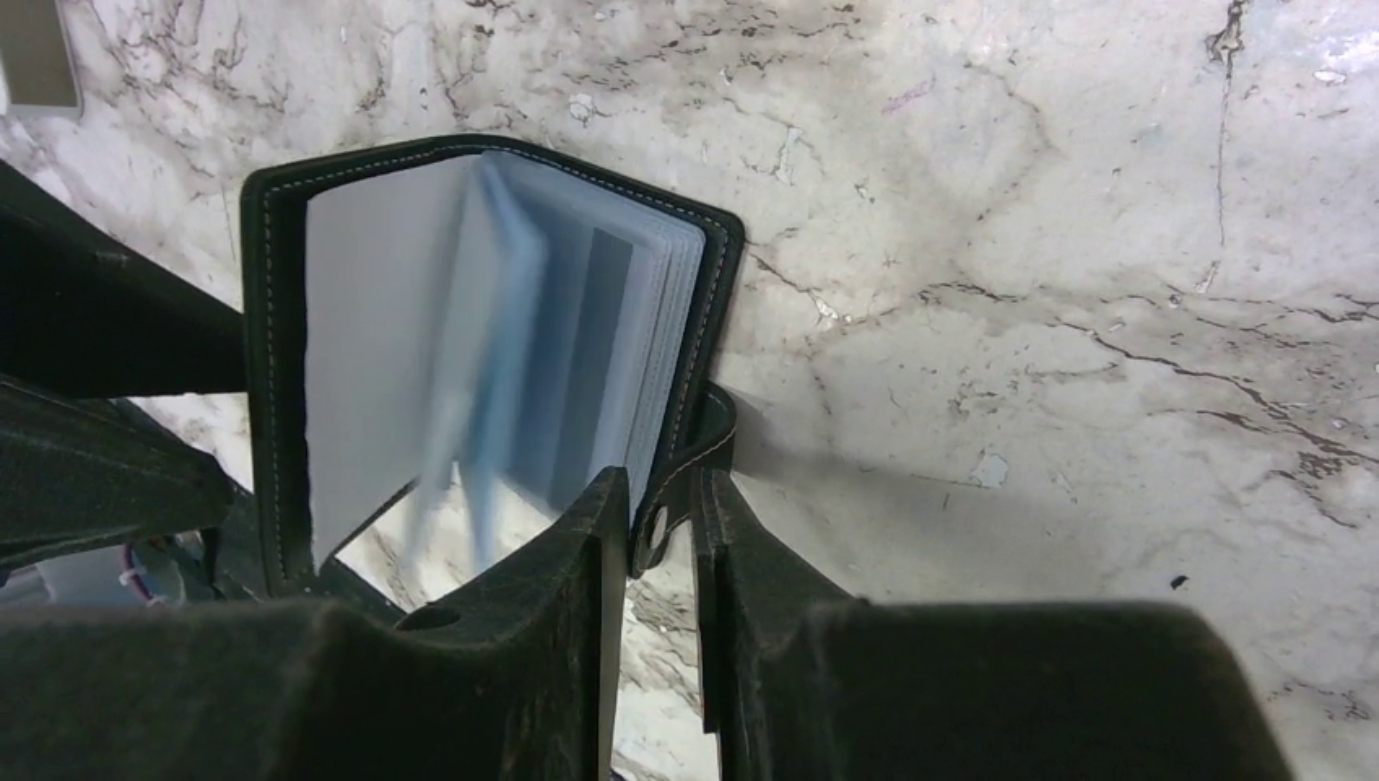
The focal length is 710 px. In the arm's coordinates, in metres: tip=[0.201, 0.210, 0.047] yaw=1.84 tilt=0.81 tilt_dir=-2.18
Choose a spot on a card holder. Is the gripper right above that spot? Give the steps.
Card holder: pixel (691, 427)
Spot straight below the gripper: (732, 441)
Gap right in the picture ≈ -0.008 m
Gap up in the picture ≈ 0.004 m
Picture right, in the arm's axes = (cos(yaw), sin(yaw)) = (cos(1.84), sin(1.84)) = (-0.266, 0.964)
Picture up, in the arm's axes = (-sin(yaw), cos(yaw)) = (-0.964, -0.266)
Move = gap right · picture right + gap up · picture up = -0.008 · (-0.266, 0.964) + 0.004 · (-0.964, -0.266) = (-0.002, -0.009) m
Target = tip + move = (0.201, 0.210) + (-0.002, -0.009) = (0.199, 0.201) m
Distance to move = √((-0.002)² + (-0.009)²) = 0.009 m
Lined up (within 0.02 m)? 0.009 < 0.02, so yes
